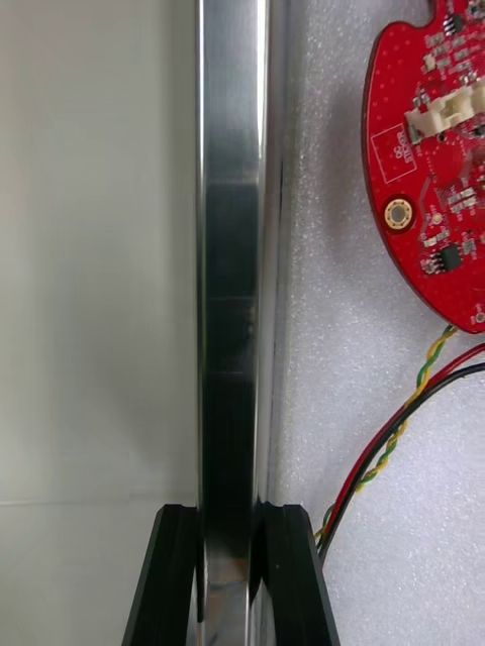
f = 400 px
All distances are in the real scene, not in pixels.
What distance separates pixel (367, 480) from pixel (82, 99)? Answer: 130 mm.
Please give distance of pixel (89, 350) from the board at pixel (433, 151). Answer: 97 mm.
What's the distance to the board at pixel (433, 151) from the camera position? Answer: 86 mm.
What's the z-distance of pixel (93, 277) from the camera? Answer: 103 mm.
